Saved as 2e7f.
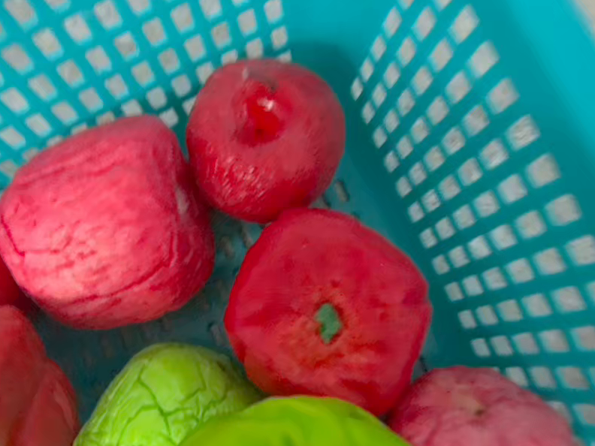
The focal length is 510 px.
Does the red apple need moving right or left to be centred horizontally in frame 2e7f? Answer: right
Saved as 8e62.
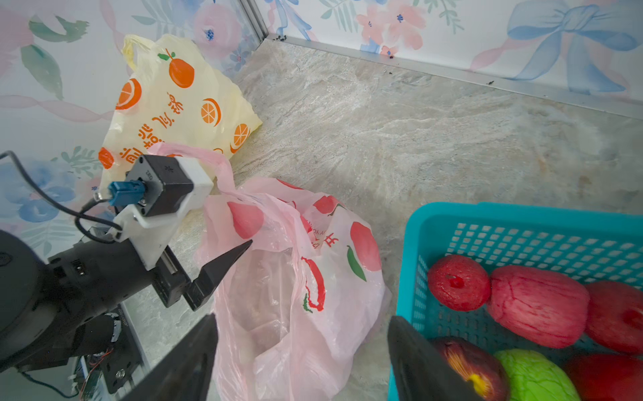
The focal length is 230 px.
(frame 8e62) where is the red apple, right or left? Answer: right
